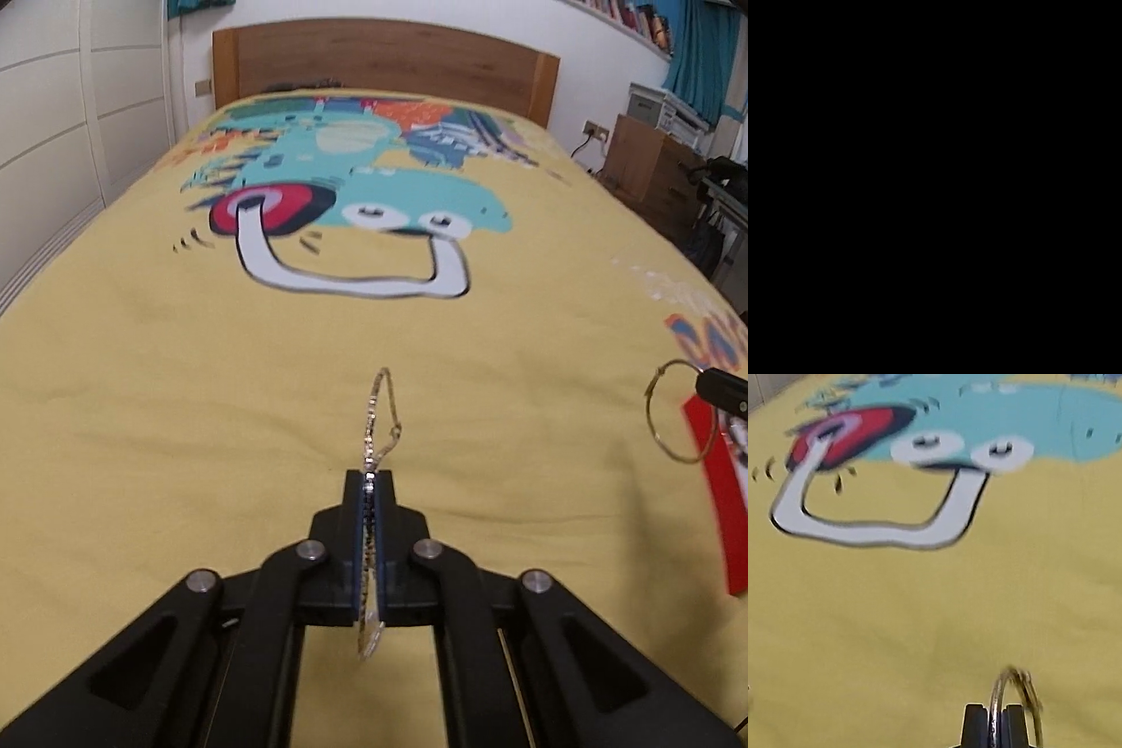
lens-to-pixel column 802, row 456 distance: 52.4 cm
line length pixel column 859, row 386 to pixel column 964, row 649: 64.0 cm
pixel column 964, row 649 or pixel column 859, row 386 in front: pixel column 964, row 649
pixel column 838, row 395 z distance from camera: 71.8 cm
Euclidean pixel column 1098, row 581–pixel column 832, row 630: 18.5 cm
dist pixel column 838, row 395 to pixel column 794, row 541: 45.4 cm
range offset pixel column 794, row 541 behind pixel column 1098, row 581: 10.9 cm
